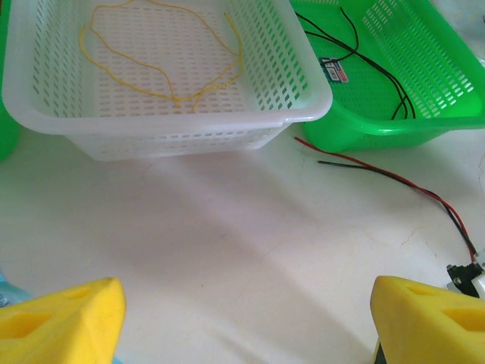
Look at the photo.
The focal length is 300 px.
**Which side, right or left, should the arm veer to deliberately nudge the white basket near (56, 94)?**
left

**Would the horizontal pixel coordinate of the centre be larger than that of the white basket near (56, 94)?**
yes

